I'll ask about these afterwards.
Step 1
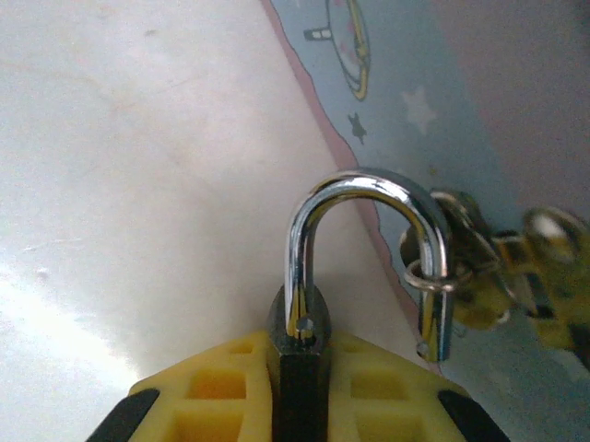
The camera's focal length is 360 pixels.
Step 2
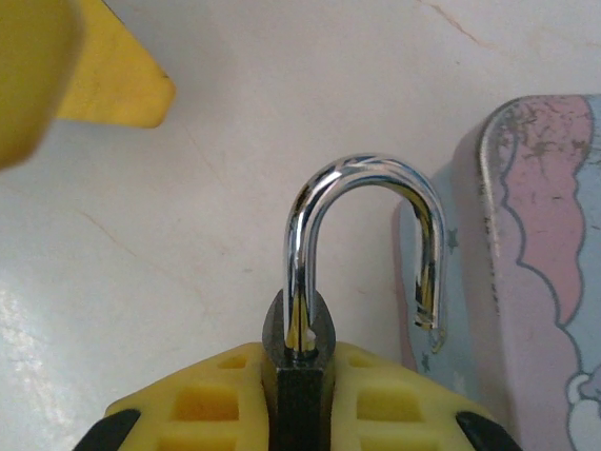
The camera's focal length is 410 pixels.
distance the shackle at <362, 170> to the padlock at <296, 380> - 3.7 cm
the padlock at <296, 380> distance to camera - 6.8 cm
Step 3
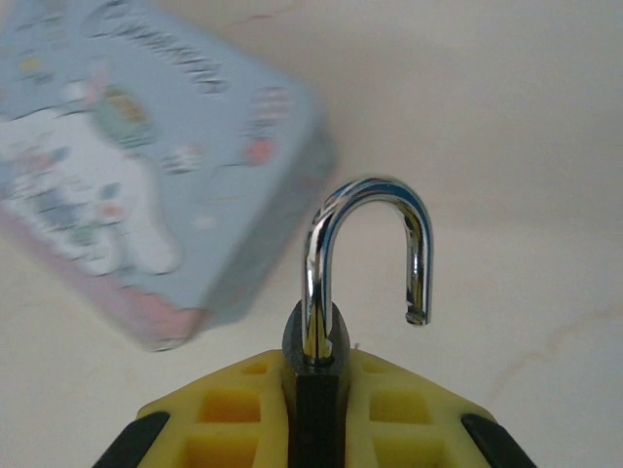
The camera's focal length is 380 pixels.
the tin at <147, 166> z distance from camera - 16.7 cm
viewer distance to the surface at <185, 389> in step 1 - 6.7 cm
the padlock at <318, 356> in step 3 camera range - 7.4 cm
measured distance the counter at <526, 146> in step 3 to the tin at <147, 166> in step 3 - 19.4 cm
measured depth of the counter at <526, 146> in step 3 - 20.6 cm
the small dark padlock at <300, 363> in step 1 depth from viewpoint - 6.9 cm
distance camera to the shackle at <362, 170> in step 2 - 7.2 cm
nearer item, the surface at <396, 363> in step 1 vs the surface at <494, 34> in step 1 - The surface at <396, 363> in step 1
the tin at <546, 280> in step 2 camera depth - 8.0 cm
